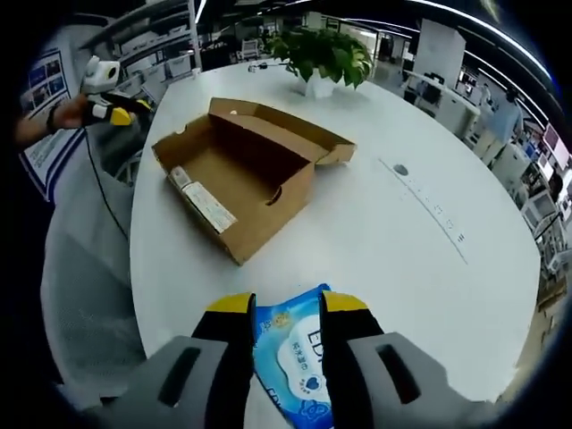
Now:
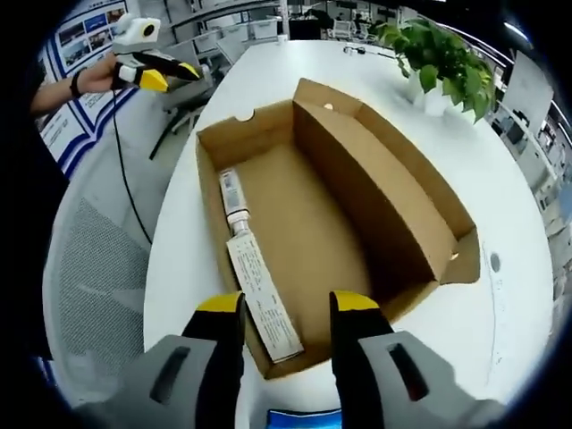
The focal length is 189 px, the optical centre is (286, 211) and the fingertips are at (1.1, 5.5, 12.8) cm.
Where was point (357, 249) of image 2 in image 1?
[267, 187]
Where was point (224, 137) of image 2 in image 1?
[170, 146]
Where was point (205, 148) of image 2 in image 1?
[158, 156]
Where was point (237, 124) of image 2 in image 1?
[176, 136]
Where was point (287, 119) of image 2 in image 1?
[208, 126]
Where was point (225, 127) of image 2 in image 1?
[169, 139]
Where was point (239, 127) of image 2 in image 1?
[178, 138]
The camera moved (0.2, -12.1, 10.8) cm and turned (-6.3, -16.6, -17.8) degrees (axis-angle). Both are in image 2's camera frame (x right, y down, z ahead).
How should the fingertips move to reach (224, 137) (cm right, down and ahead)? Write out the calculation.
In image 1: (170, 146)
Lens distortion: too large to triangulate
Estimated depth: about 24.9 cm
Right of the camera: about -9.0 cm
Down from the camera: about -10.8 cm
Offset = (right, down, depth) - fingertips = (-9.0, -10.8, 24.9) - (1.1, 5.5, 12.8) = (-10.1, -16.3, 12.1) cm
Is that point where the fingertips would close? no
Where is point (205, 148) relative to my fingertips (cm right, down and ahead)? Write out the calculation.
In image 1: (158, 156)
Lens distortion: too large to triangulate
Estimated depth: about 25.0 cm
Right of the camera: about -12.1 cm
Down from the camera: about -9.3 cm
Offset = (right, down, depth) - fingertips = (-12.1, -9.3, 25.0) - (1.1, 5.5, 12.8) = (-13.2, -14.8, 12.2) cm
Is that point where the fingertips would close? no
